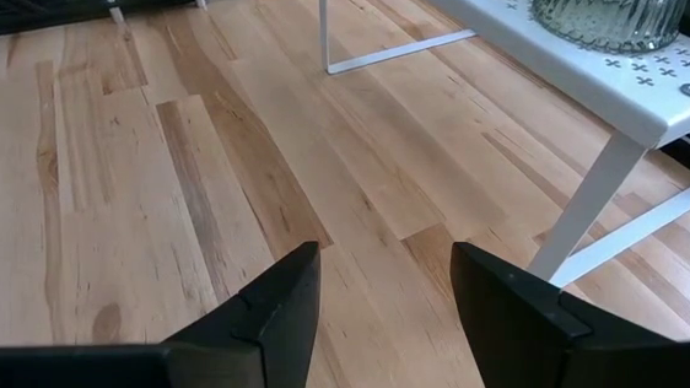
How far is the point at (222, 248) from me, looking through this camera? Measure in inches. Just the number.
12

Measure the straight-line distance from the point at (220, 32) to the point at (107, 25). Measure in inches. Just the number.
6

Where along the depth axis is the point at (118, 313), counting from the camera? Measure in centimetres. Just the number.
26

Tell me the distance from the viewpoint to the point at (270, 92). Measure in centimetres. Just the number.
42

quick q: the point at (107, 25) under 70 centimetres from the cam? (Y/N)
Y

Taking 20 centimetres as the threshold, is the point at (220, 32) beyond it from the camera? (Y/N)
Y

